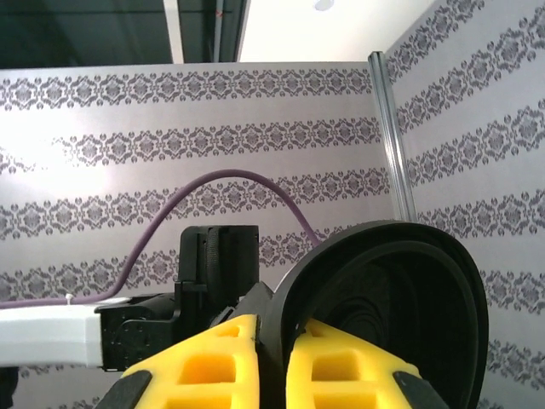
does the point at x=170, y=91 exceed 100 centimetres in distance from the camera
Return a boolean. False
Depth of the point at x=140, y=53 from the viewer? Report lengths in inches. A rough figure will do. 132 inches.
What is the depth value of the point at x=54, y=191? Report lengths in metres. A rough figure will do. 0.70 metres.
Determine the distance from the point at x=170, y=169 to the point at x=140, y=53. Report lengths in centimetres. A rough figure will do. 317 centimetres.
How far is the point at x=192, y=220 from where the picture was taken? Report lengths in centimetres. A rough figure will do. 75 centimetres.
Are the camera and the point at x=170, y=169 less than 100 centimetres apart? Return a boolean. True
